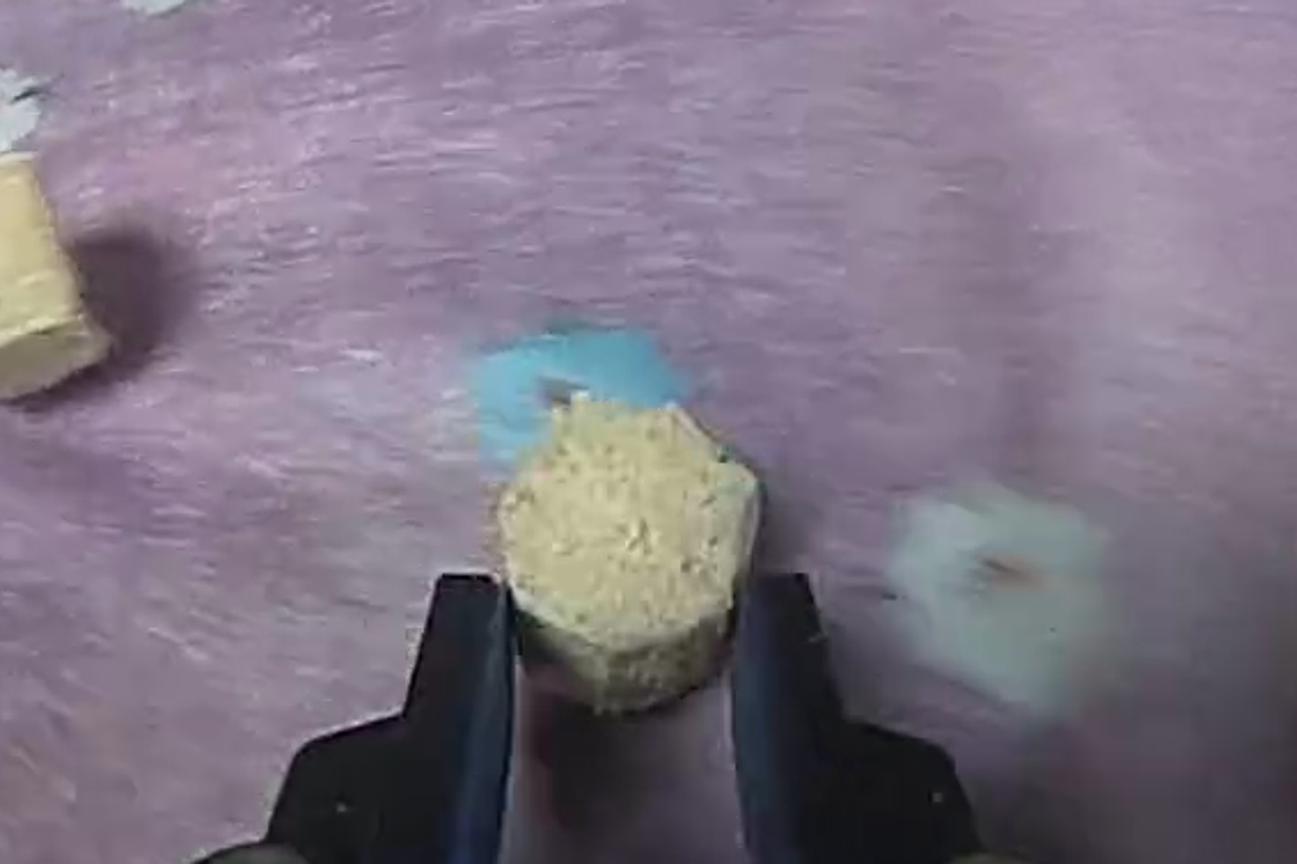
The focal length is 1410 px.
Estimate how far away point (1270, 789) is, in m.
0.111
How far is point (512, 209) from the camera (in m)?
0.171
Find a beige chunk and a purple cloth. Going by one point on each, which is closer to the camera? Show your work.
Beige chunk: at (626, 548), depth ~ 11.9 cm
Purple cloth: at (1201, 131), depth ~ 15.5 cm
Depths: 11.9 < 15.5
Closer: beige chunk
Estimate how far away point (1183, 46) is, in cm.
16.3
